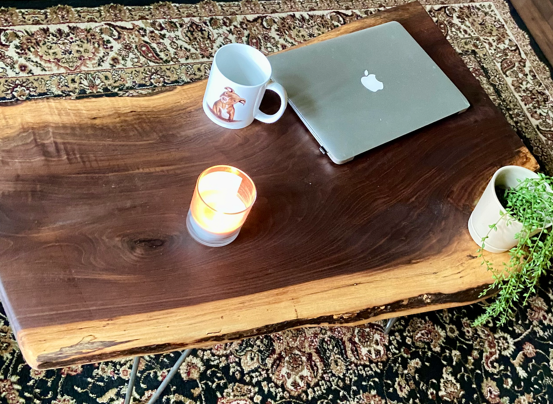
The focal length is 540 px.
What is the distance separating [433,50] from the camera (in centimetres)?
124

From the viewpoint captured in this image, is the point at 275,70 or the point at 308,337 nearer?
the point at 275,70

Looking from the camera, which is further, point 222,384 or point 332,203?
point 222,384

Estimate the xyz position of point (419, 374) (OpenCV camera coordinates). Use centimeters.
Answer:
(35, 43, 136)

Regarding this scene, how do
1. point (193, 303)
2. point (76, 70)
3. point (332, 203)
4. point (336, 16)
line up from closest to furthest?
point (193, 303) → point (332, 203) → point (76, 70) → point (336, 16)

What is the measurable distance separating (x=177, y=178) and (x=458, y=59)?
2.38ft

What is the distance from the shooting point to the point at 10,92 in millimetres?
1440

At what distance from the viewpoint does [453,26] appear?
6.70 ft

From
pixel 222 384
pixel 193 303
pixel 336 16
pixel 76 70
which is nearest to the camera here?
pixel 193 303

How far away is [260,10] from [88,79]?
644 millimetres

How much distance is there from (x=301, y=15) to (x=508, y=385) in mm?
1306

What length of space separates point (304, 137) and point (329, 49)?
0.22 m

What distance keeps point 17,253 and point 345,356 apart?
0.84m

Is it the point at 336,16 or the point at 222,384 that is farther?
the point at 336,16

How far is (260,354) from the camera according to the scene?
1284 millimetres

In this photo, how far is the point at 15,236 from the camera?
31.0 inches

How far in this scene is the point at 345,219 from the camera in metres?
0.97

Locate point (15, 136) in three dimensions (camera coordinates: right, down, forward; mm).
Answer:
(-430, -107, 873)

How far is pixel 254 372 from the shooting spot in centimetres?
126

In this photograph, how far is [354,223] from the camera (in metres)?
0.97

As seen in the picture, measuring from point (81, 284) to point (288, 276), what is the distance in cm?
32

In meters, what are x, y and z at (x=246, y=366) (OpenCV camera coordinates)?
(-0.07, 0.38, 1.26)

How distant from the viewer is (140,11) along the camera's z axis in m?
1.69
